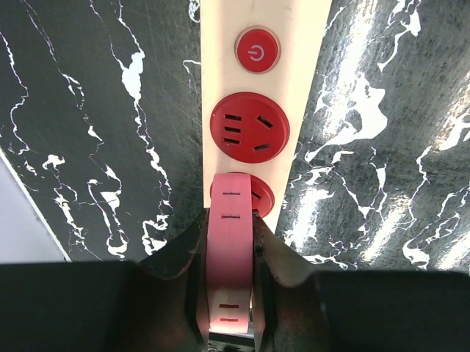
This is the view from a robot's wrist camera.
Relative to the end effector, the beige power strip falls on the right.
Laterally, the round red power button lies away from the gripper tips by 9 millimeters to the right.
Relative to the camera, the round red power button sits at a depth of 104 millimeters.
